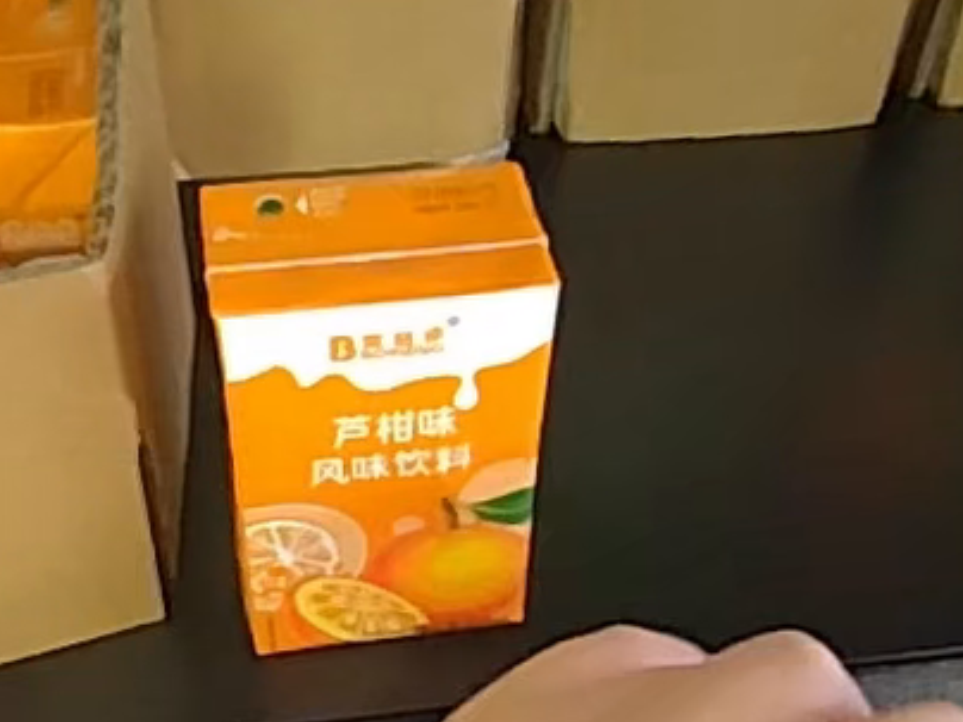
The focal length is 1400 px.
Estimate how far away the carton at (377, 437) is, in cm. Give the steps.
Opposite edges: (377, 174), (377, 642)
Actual size ≈ 10.0 cm
Apparent size = 642 − 174 = 468 px
Distance from the camera = focal length × actual size ÷ apparent size = 1400 × 10.0 ÷ 468 = 29.9 cm
